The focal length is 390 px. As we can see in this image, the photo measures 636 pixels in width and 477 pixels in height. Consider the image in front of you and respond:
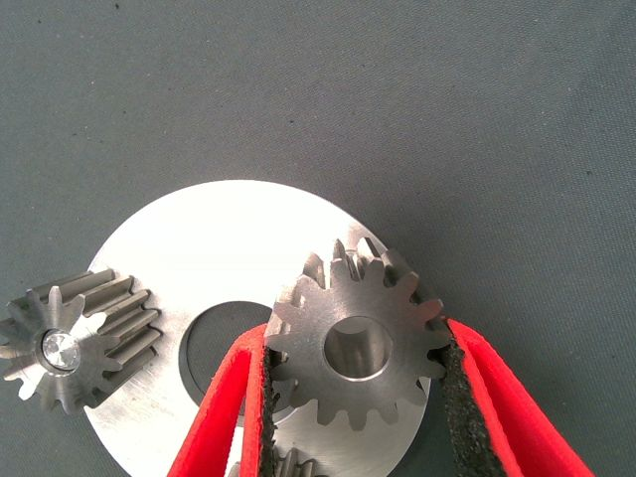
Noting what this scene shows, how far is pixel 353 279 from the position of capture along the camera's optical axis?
0.084 meters

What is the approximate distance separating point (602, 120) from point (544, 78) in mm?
25

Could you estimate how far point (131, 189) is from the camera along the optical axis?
0.144 m

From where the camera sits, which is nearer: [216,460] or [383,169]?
[216,460]

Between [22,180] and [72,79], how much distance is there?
44 mm

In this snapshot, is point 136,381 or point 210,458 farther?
point 136,381

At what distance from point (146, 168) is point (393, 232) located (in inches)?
3.73

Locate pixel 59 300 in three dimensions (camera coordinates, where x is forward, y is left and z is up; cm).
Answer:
(11.6, 8.0, -1.7)

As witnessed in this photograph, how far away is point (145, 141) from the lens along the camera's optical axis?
14.2 cm

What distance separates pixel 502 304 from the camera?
14.1 cm

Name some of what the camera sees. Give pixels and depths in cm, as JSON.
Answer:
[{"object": "silver disc", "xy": [219, 258], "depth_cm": 13.8}]

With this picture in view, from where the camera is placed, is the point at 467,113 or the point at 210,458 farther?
the point at 467,113

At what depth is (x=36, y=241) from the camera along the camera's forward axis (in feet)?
0.492

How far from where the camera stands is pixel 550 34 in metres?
0.128

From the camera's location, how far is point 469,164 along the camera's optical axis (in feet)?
0.444

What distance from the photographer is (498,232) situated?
13.8 centimetres

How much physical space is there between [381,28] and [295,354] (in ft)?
0.371

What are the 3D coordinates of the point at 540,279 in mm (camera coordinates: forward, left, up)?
(139, -80, -12)
